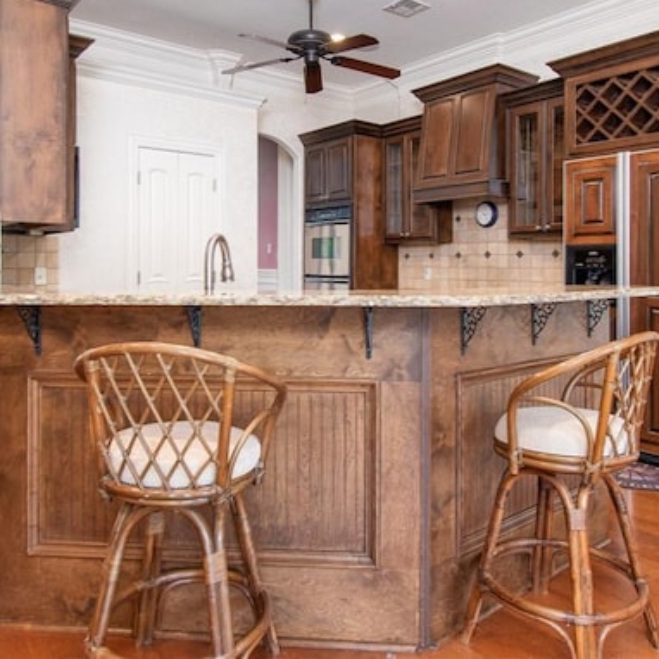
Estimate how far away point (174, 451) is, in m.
1.615
